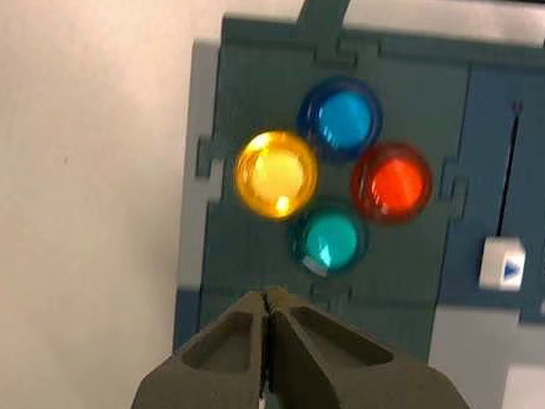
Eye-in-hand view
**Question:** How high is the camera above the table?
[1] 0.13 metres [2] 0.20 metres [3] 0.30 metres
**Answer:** 3

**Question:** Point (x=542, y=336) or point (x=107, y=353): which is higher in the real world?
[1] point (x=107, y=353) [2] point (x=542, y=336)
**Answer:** 2

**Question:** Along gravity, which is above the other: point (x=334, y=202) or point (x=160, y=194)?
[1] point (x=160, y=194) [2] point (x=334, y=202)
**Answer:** 2

